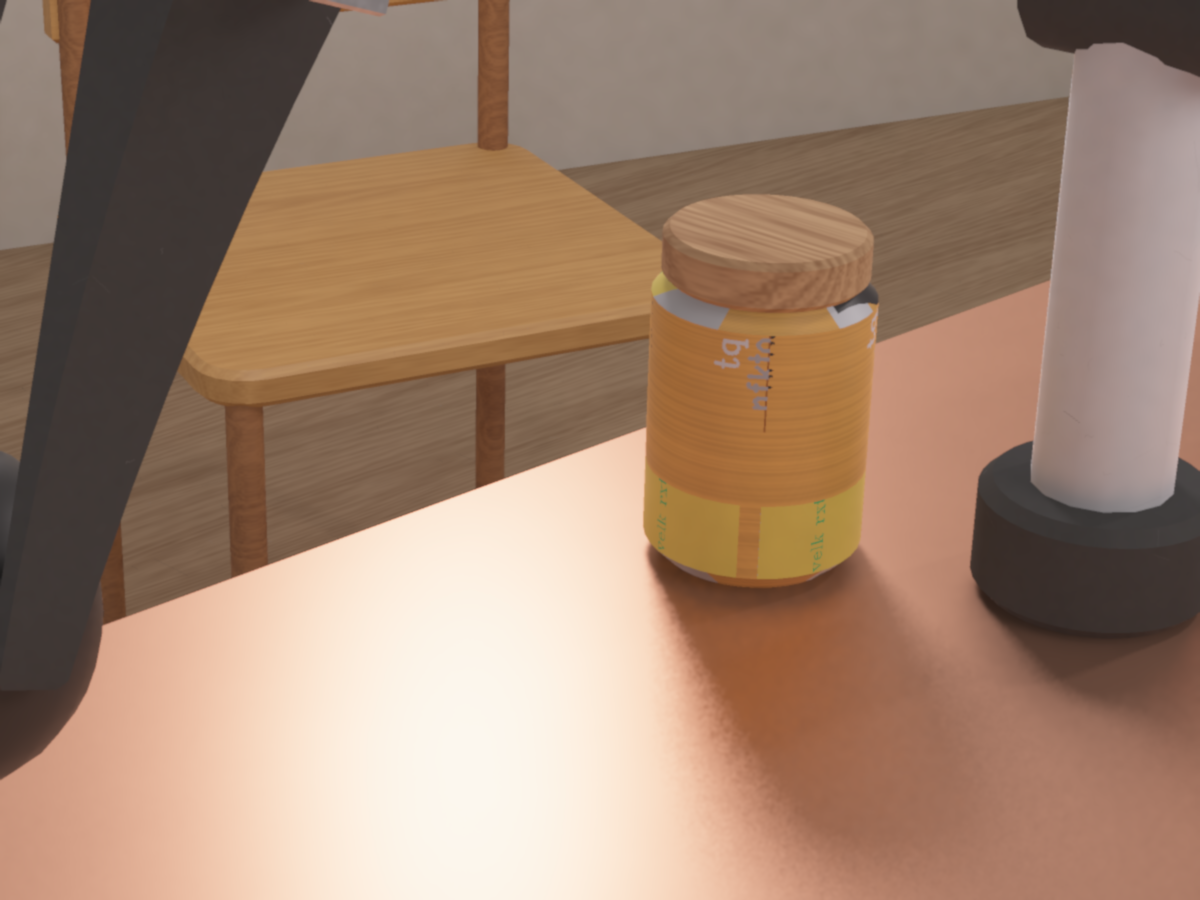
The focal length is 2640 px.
Q: What is the depth value of point (1163, 536) (centimeters)?
A: 74
Q: In this image, which is closer: point (1055, 160) or point (737, 375)?
A: point (737, 375)
Q: Point (454, 89) and the jar at (759, 389): which is further from the camera?
A: point (454, 89)
Q: Which is closer to where the photo was taken from, point (633, 38) or point (284, 591)?
A: point (284, 591)
Q: Say the depth of point (631, 393). Use centimeters.
A: 303
Q: Checking: how far is point (1055, 160) from the jar at (759, 389) (centimeters)?
A: 317
